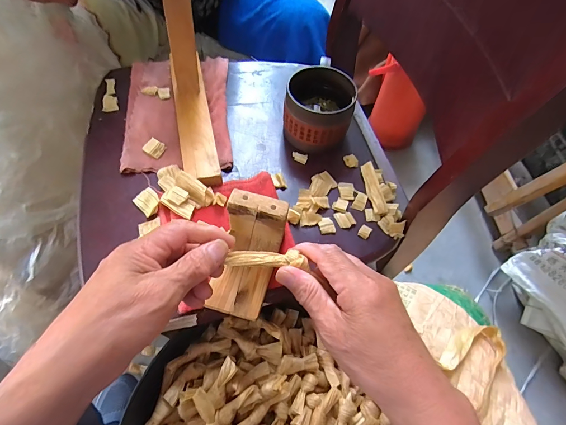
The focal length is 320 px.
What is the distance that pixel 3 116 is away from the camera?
1.374ft

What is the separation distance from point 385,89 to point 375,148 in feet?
1.723

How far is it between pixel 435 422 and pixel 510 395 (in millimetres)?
522

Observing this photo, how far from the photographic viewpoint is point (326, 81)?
43.5 cm

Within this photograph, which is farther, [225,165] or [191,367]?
[225,165]

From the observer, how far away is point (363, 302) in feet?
0.730

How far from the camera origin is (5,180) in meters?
0.453

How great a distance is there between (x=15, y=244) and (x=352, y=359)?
23.24 inches

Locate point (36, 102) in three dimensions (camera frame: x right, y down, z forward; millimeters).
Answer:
(-332, -148, 423)

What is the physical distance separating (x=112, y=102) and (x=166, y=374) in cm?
39.2

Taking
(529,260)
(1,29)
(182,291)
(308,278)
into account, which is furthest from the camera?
(529,260)

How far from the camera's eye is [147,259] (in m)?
0.223

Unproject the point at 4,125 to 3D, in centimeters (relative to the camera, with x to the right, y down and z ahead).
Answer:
(-37.3, -11.7, 42.2)

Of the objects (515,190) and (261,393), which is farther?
(515,190)

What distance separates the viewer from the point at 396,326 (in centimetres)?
22.0

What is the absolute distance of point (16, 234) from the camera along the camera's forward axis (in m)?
0.511

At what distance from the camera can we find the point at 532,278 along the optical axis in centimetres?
69.7

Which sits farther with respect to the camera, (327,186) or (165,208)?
(327,186)

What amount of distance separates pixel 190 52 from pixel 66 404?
16.04 inches

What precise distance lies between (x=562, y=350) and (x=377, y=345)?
793 mm

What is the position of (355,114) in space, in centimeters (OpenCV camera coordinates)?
(12.2, -16.3, 52.8)

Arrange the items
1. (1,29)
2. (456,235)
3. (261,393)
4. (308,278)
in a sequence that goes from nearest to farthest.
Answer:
(308,278), (261,393), (1,29), (456,235)

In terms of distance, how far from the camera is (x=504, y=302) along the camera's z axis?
0.782 m
